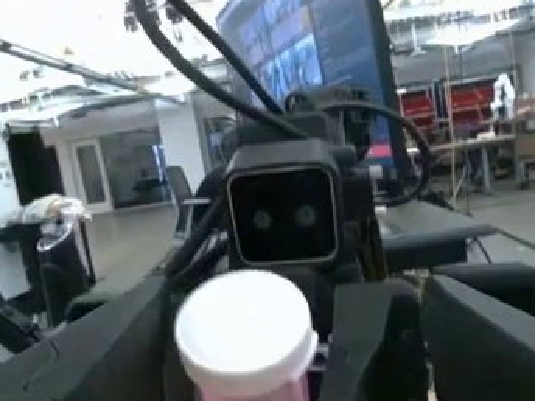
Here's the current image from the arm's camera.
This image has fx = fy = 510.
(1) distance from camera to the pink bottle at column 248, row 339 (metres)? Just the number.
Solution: 0.091
